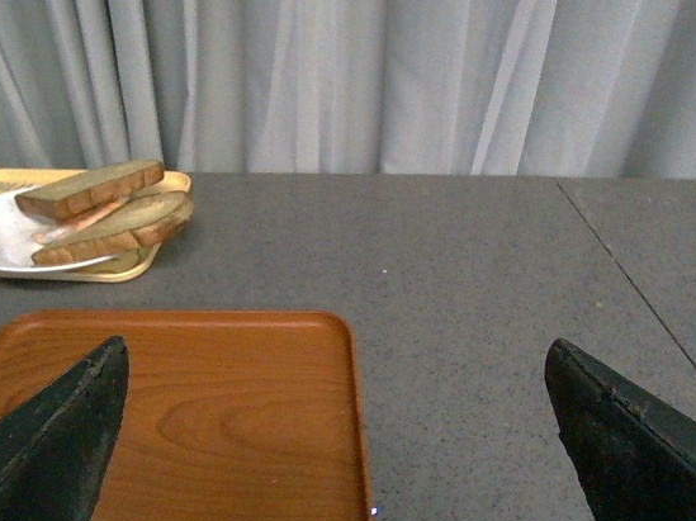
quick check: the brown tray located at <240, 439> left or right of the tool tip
left
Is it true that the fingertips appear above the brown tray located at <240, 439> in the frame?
yes
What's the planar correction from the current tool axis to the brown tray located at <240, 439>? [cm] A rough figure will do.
left by 5cm, then down by 23cm
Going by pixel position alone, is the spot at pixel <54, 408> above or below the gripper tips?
below
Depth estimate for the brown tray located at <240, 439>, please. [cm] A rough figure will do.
35cm
